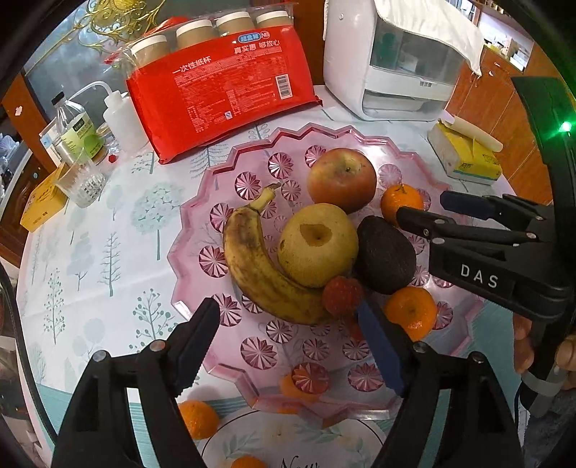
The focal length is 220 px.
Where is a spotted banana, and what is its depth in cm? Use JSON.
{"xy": [251, 266], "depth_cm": 16.6}
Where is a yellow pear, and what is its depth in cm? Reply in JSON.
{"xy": [317, 245], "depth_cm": 16.8}
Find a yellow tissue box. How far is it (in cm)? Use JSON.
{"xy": [464, 154], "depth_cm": 24.5}
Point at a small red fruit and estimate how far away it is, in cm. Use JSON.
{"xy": [342, 295], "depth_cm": 15.1}
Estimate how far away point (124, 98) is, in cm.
23.8
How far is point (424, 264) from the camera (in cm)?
19.2
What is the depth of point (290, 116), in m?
0.34
